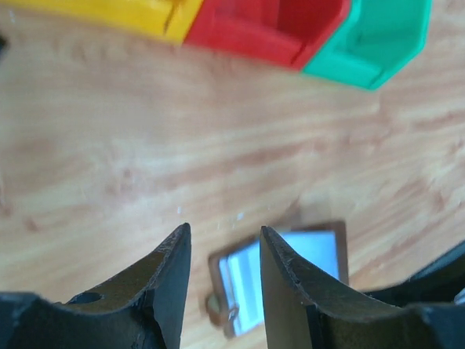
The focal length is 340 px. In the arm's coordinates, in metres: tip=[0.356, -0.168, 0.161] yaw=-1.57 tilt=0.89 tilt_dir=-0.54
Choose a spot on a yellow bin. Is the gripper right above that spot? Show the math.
Yellow bin: pixel (160, 19)
Where the gripper would land: (124, 186)
Gap right in the image ≈ 0.015 m
Gap up in the image ≈ 0.120 m
Image right, in the arm's axes = (cos(yaw), sin(yaw)) = (cos(-1.57), sin(-1.57)) = (0.001, -1.000)
Image up, in the arm's axes = (-sin(yaw), cos(yaw)) = (1.000, 0.001)
Move = gap right · image right + gap up · image up = 0.015 · (0.001, -1.000) + 0.120 · (1.000, 0.001) = (0.120, -0.015) m
New position = tip + move = (0.356, -0.168) + (0.120, -0.015) = (0.476, -0.183) m
Distance to move = √(0.120² + (-0.015)²) = 0.121 m
Lined up (within 0.02 m)? 0.121 ≥ 0.02, so no
